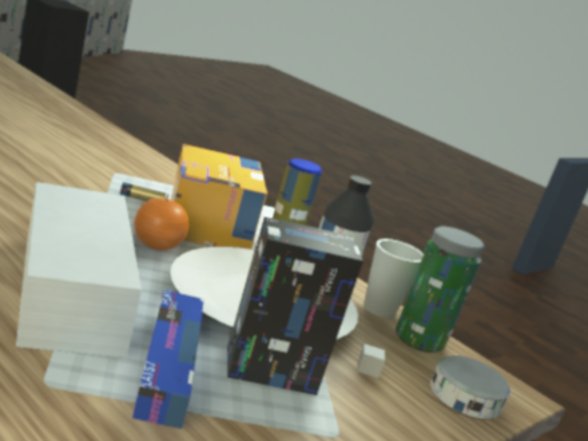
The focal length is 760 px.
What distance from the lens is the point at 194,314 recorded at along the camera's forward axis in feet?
2.689

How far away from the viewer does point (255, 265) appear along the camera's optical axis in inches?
30.33

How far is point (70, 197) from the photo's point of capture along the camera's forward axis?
91.1 cm

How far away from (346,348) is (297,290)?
0.654ft

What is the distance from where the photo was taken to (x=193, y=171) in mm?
1079

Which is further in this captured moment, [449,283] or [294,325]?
[449,283]

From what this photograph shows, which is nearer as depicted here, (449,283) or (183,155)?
(449,283)

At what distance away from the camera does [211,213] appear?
1.081 m

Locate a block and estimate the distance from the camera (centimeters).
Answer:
(370, 361), 87.3 centimeters

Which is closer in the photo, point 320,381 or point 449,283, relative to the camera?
point 320,381

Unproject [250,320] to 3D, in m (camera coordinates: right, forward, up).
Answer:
(-0.044, 0.766, -0.101)

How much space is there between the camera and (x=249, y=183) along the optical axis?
3.604ft

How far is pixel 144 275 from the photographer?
95.4cm

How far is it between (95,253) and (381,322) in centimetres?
41.4

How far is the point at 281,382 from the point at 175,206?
1.078ft

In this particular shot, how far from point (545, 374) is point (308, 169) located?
1819mm

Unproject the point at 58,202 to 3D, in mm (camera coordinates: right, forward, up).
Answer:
(-278, 886, 22)

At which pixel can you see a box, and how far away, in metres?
(79,274), 0.735 metres

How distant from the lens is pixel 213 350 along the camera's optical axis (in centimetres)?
83.2
